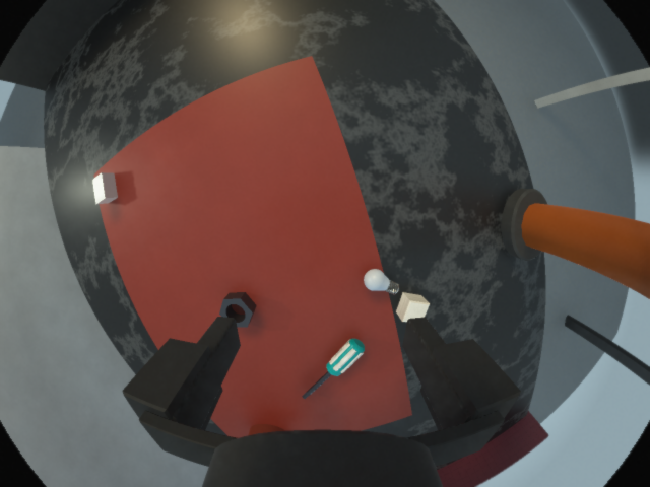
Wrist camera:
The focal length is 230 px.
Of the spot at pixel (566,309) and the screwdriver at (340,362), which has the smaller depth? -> screwdriver at (340,362)
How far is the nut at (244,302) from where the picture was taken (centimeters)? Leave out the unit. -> 20.8
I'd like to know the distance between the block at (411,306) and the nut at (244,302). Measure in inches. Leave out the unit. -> 6.4
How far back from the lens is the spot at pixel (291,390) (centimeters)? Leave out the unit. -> 25.2
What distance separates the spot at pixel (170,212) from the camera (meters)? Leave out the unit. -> 0.204
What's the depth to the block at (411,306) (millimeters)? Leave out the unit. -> 207
